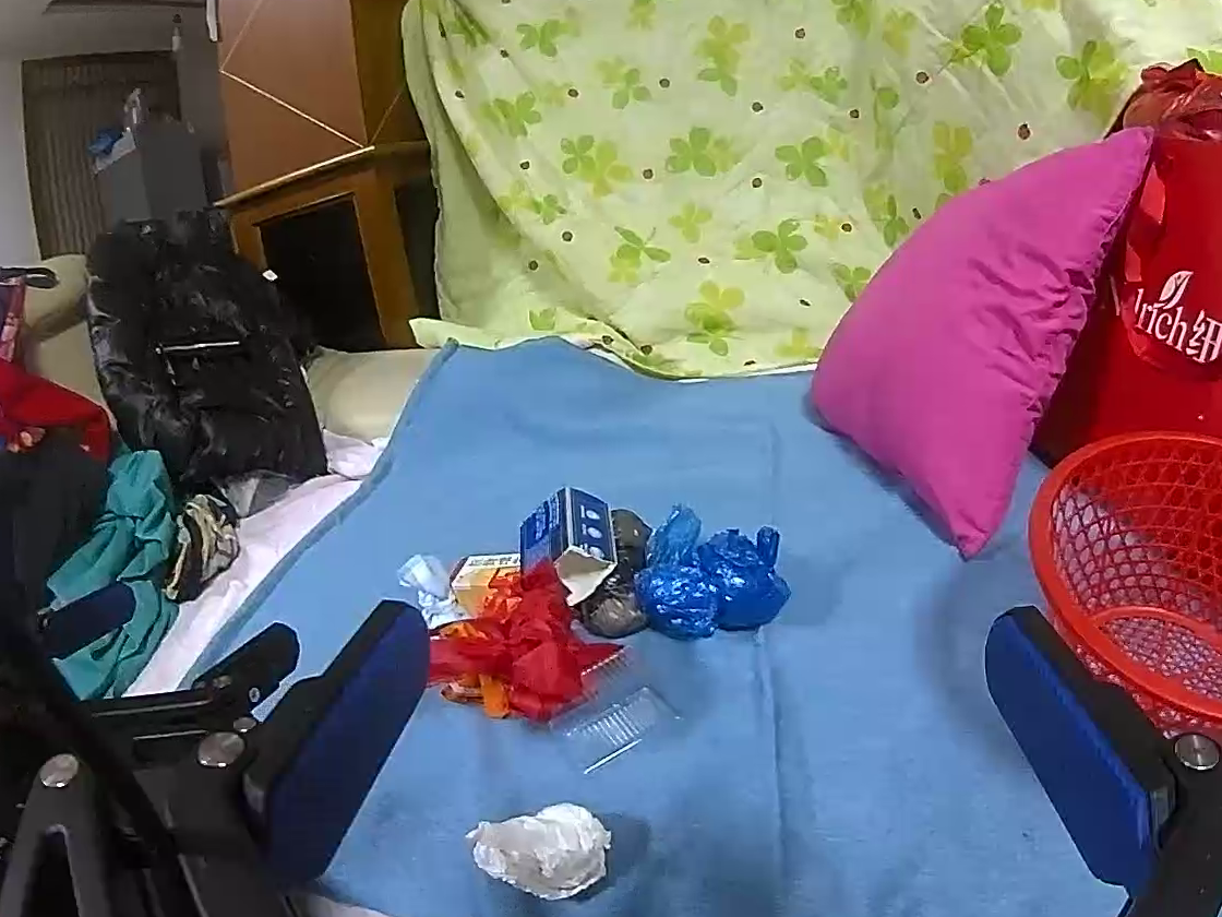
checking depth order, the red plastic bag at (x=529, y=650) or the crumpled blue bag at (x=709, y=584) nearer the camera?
the red plastic bag
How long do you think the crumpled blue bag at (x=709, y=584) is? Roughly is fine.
9 cm
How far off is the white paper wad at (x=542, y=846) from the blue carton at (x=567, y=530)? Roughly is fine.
25 cm
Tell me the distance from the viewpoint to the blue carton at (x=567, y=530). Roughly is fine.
49 cm
